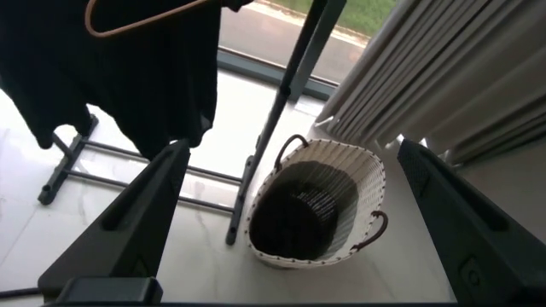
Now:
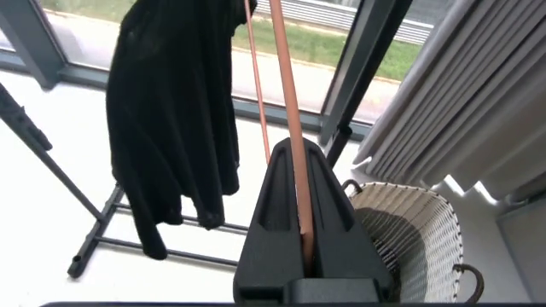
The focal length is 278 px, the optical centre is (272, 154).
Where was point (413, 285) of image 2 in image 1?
[344, 226]
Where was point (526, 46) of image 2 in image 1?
[471, 27]
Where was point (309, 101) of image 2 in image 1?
[281, 57]
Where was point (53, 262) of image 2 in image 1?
[23, 189]
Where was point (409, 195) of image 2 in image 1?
[350, 153]
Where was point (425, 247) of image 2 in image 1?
[358, 197]
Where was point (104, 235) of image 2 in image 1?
[72, 169]
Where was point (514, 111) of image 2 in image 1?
[456, 86]
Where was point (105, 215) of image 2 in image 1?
[73, 150]
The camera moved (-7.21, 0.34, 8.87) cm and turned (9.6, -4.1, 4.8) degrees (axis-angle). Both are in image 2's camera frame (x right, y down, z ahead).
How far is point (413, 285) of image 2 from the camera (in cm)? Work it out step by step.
In image 1: (344, 226)
Lens distortion: small
Without the rotation = (344, 226) rotated by (-9.6, 4.1, -4.8) degrees = (379, 273)
Parallax in x = 379 − 413 = -34 px
Pixels from centre = 379 − 272 = 107 px
Depth = (focal length × move right − pixels from centre × move ahead) ÷ parallax = (278 × (-7.21) − 107 × 8.87) ÷ (-34) = (-2004.38 − 949.09) ÷ (-34) = -2953.47 ÷ (-34) = 86.9 cm
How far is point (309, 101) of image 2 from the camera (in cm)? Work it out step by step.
In image 1: (281, 57)
Lens distortion: small
Without the rotation = (281, 57) rotated by (-9.6, 4.1, -4.8) degrees = (294, 105)
Parallax in x = 294 − 309 = -15 px
Pixels from centre = 294 − 272 = 22 px
Depth = (focal length × move right − pixels from centre × move ahead) ÷ parallax = (278 × (-7.21) − 22 × 8.87) ÷ (-15) = (-2004.38 − 195.14) ÷ (-15) = -2199.52 ÷ (-15) = 146.6 cm
